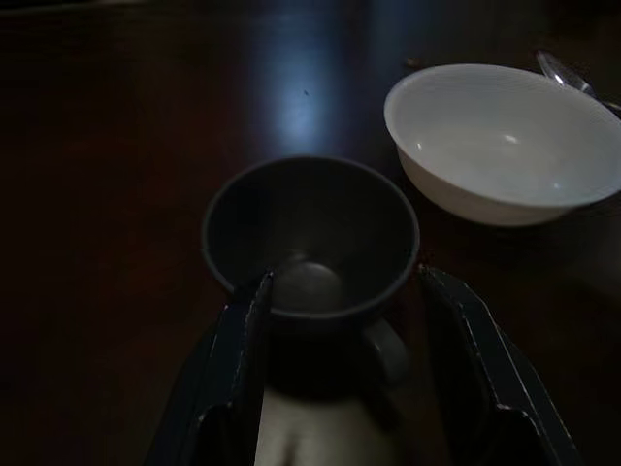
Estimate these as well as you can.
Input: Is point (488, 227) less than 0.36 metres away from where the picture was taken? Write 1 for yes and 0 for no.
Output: 1
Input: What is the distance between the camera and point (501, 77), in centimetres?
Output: 31.3
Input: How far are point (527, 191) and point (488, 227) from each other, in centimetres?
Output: 3.9
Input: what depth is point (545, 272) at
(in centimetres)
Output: 25.5
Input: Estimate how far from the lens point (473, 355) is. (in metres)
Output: 0.072
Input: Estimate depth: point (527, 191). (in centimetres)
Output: 28.4
